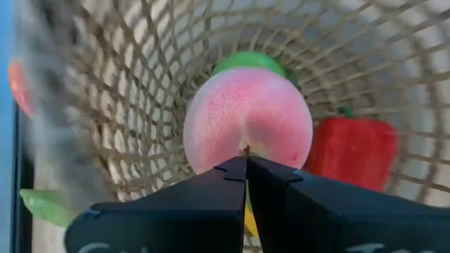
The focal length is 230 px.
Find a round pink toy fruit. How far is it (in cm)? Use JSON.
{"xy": [247, 129], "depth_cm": 11.6}
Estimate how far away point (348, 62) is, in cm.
25.0
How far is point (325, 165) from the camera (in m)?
0.196
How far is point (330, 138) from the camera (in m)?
0.196
